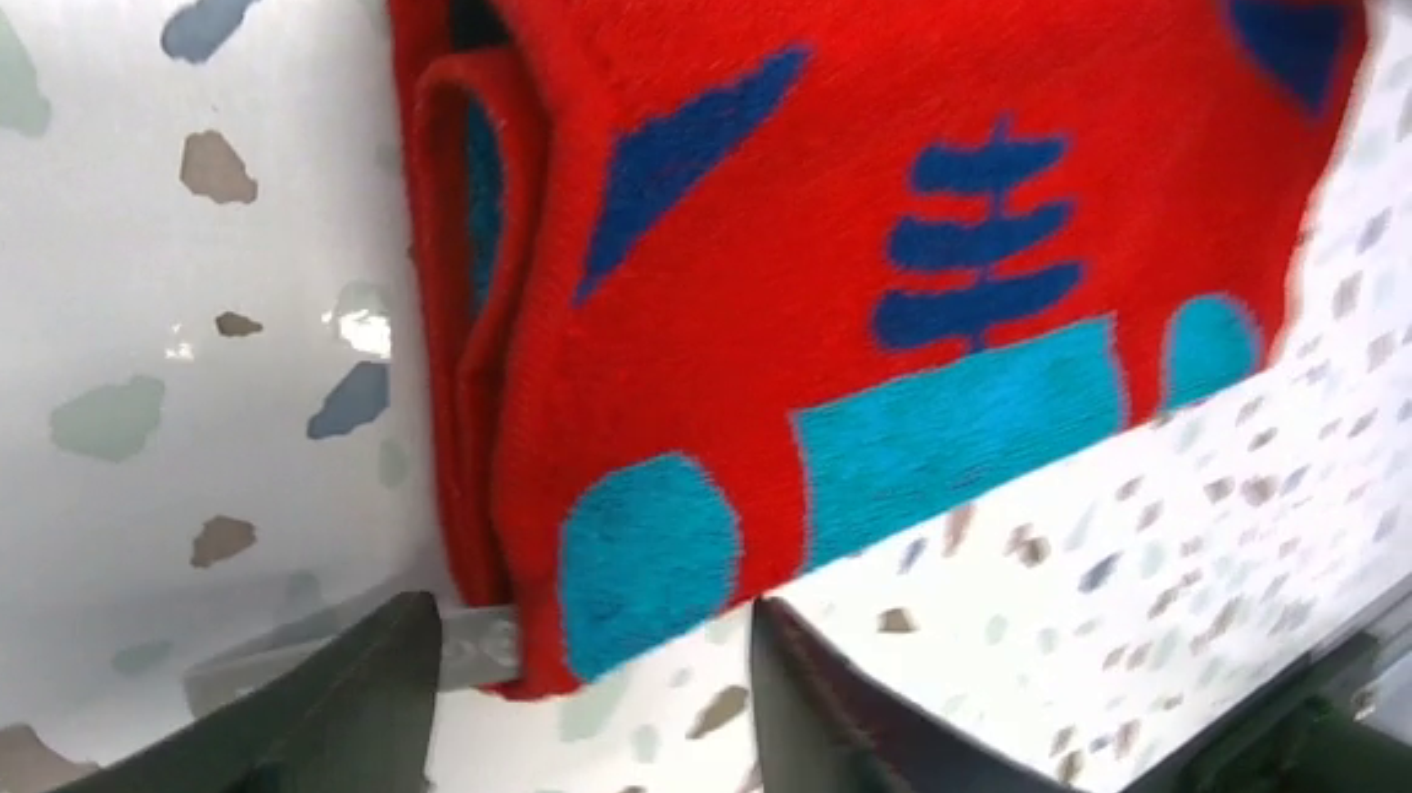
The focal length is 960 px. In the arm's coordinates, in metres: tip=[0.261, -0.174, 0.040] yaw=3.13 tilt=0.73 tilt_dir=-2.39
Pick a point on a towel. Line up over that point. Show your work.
Towel: pixel (826, 219)
Going straight down, the gripper lands at: (542, 574)
Gap right in the image: about 0.062 m
Gap up in the image: about 0.055 m
Image right, in the arm's axes = (cos(yaw), sin(yaw)) = (cos(3.13), sin(3.13)) = (-1.000, 0.012)
Image up, in the arm's axes = (-sin(yaw), cos(yaw)) = (-0.012, -1.000)
Move = gap right * image right + gap up * image up = 0.062 * (-1.000, 0.012) + 0.055 * (-0.012, -1.000) = (-0.063, -0.054) m
Goal = tip + move = (0.261, -0.174) + (-0.063, -0.054) = (0.198, -0.228) m
Distance to move = sqrt((-0.063)^2 + (-0.054)^2) = 0.083 m
Lined up before moving (within 0.02 m)? 0.083 >= 0.02, so no
